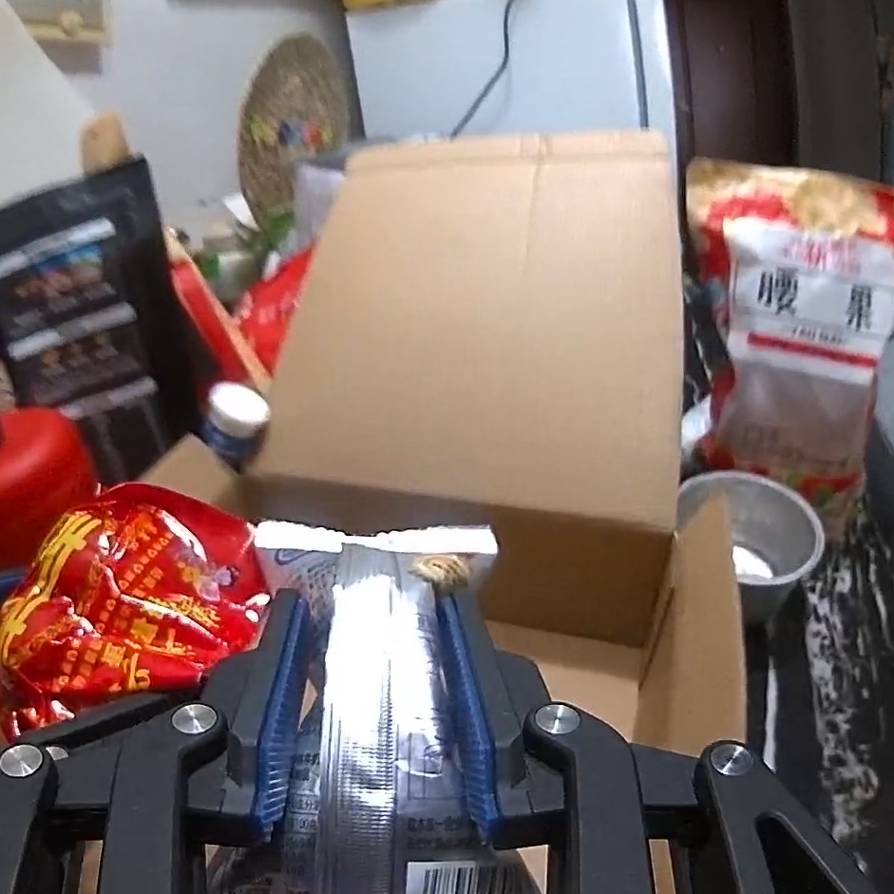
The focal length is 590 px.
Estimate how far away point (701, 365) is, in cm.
51.8
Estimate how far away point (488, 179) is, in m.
0.340
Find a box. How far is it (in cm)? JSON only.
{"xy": [484, 335], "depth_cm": 30.4}
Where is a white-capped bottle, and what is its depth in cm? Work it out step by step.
Pixel: (237, 421)
Edge pixels: (223, 462), (245, 386)
Size in the image = sqrt((245 - 223)^2 + (462 - 386)^2) = 79 px
Physical size ≈ 4.5 cm
Depth = focal length * physical size / size in the image = 590 * 4.5 / 79 = 33.6 cm
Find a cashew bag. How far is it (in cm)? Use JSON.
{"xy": [807, 335], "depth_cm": 26.9}
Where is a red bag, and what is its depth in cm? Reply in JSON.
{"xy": [123, 601], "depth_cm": 13.6}
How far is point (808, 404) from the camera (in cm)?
28.0
